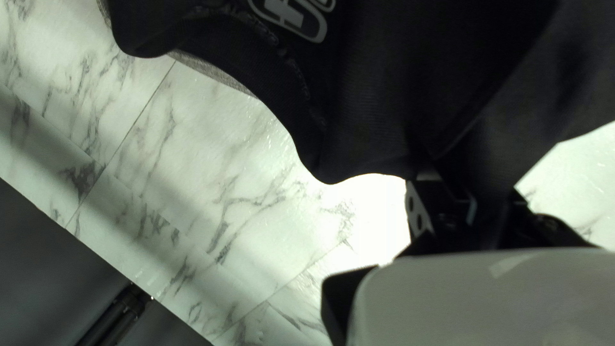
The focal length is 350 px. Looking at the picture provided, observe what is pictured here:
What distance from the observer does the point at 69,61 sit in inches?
17.09

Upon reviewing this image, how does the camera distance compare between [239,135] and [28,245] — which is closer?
[239,135]

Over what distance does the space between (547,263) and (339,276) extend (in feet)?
0.168

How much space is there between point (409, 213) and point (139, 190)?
0.458 m

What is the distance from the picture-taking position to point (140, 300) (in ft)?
1.956

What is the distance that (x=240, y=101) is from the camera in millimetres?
413

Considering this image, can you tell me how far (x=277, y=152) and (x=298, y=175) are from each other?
40 millimetres

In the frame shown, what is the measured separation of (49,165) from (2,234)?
0.150 metres

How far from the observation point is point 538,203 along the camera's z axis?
15.53 inches

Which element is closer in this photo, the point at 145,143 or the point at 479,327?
the point at 479,327

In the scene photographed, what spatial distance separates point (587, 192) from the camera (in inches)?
14.90

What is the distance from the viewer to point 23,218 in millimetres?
569

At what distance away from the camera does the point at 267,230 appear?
1.594ft

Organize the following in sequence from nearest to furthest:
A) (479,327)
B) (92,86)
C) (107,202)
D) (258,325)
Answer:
(479,327) → (92,86) → (107,202) → (258,325)

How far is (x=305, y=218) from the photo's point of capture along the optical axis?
466 mm

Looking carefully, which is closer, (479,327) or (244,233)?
(479,327)

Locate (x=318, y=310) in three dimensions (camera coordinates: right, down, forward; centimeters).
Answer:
(1.5, 20.0, 53.2)

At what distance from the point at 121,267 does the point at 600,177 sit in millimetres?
673

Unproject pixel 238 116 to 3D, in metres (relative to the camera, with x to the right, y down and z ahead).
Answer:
(-0.086, -0.079, 0.422)

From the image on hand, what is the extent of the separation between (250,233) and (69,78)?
31.1 cm

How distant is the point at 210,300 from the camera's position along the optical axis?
0.566 meters

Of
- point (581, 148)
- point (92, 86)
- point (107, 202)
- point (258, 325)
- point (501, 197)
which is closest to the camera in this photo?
point (501, 197)

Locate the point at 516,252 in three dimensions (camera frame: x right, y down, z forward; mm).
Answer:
(46, 16, 77)
